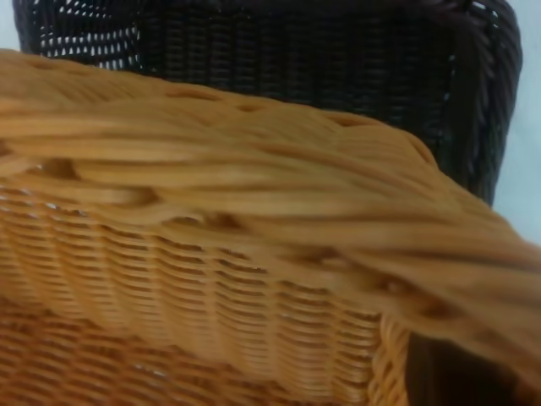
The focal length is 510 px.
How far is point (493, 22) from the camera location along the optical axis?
206 mm

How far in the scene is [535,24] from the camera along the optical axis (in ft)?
1.025

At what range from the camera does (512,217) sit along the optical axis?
359 millimetres

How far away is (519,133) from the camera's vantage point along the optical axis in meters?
0.338

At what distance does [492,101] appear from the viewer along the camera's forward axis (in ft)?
0.717

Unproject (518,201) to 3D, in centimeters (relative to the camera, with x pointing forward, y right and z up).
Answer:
(35.4, 17.2, 0.4)

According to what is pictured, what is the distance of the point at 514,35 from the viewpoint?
8.07 inches

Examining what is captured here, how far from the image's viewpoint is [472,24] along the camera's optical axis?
0.209 meters

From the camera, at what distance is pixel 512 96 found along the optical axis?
0.215 m

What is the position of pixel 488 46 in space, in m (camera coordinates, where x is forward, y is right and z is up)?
(0.210, 0.090, 0.065)

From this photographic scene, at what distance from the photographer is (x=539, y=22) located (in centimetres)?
31.1
